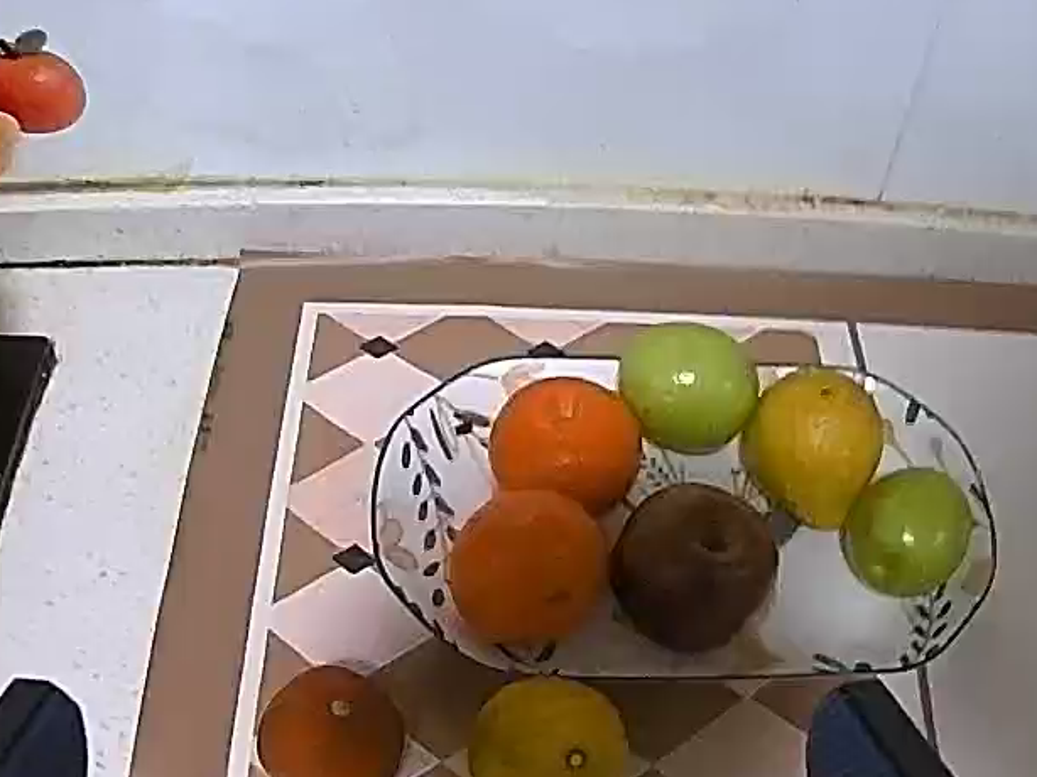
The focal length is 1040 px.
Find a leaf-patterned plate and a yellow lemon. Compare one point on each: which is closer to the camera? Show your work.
Leaf-patterned plate: pixel (823, 624), depth ≈ 41.8 cm
Yellow lemon: pixel (551, 752), depth ≈ 34.4 cm
Depths: 34.4 < 41.8
Answer: yellow lemon
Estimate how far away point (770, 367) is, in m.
0.503
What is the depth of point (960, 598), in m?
0.408
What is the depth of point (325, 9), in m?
0.448
